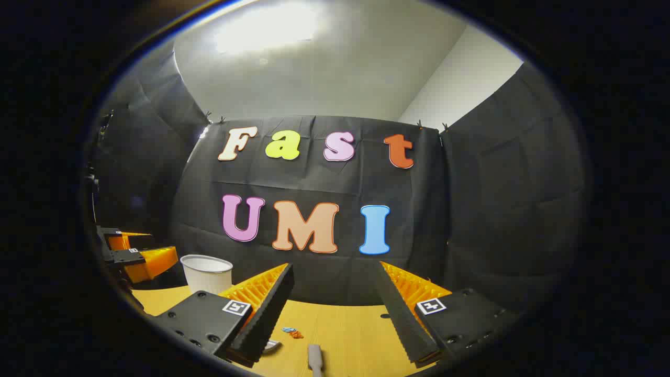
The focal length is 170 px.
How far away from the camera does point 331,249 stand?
874mm

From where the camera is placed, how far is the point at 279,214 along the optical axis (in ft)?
3.057

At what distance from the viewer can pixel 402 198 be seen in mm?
953

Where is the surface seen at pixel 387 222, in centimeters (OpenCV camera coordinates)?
(30.9, 10.7, 91.5)

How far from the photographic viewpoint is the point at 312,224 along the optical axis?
36.00 inches

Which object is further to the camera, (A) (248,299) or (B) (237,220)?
(B) (237,220)

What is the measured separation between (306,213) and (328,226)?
14.3 cm

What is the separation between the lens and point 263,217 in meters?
0.927

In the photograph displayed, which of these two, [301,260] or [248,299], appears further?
[301,260]

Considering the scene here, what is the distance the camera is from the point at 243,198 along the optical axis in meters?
0.958

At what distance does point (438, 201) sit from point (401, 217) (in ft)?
0.949

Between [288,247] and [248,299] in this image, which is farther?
[288,247]

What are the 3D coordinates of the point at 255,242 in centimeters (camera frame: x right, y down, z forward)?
(-42.6, 23.9, 88.2)

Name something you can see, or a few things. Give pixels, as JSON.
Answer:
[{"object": "trash scraps", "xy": [293, 332]}, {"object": "garbage bin", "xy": [206, 273]}]

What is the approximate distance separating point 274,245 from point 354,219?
46.5cm

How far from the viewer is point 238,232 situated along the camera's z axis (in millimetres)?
889

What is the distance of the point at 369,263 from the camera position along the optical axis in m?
0.848

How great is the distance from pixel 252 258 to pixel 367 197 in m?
0.760
